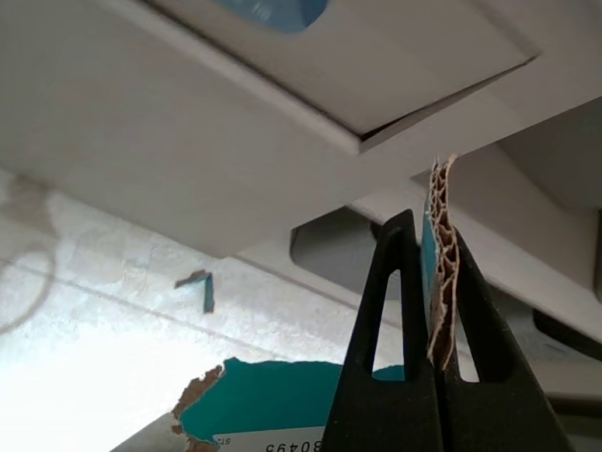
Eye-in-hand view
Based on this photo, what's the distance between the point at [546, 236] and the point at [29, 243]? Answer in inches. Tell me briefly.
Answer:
Around 31.3 inches, point to point.
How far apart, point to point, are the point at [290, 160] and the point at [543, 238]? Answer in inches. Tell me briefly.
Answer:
Around 17.4 inches, point to point.
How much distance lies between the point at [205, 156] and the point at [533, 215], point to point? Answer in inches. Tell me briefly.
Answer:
~19.0 inches
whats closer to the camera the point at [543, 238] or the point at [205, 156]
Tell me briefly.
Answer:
I'd say the point at [205, 156].
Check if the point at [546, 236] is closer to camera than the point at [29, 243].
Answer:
yep
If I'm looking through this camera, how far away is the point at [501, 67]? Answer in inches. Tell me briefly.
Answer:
12.1 inches from the camera.
